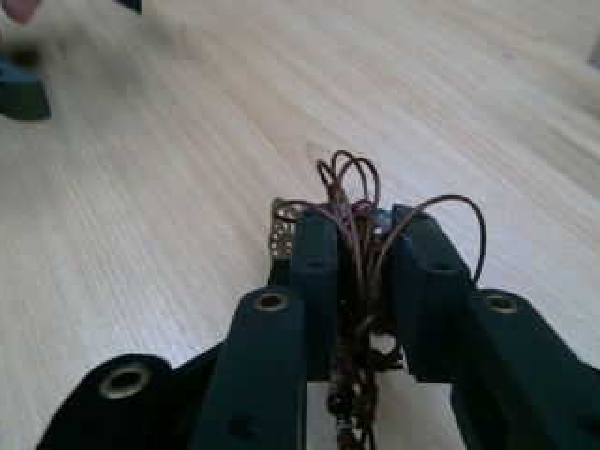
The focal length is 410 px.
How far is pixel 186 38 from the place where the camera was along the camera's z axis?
23.3cm

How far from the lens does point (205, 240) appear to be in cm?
15.4

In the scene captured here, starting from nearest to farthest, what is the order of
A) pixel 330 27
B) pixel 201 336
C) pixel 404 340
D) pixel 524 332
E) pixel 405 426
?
pixel 524 332, pixel 404 340, pixel 405 426, pixel 201 336, pixel 330 27

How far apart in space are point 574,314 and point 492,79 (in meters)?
0.11

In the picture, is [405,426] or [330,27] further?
[330,27]

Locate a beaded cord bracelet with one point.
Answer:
(359, 210)

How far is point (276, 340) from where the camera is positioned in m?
0.06

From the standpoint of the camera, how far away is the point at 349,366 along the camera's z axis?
89mm

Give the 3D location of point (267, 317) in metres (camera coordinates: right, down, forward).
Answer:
(-0.005, 0.015, 0.068)

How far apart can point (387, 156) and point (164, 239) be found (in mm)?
93

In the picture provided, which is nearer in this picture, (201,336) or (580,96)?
(201,336)

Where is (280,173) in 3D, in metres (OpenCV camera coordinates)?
(-0.008, -0.021, 0.167)

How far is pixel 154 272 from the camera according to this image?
0.15 metres

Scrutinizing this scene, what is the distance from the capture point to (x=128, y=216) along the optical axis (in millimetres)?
167

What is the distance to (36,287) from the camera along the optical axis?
0.15 metres

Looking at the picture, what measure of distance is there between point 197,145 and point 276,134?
0.04 metres

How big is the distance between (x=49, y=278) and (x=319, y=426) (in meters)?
0.12

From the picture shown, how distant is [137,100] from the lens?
20.8 cm
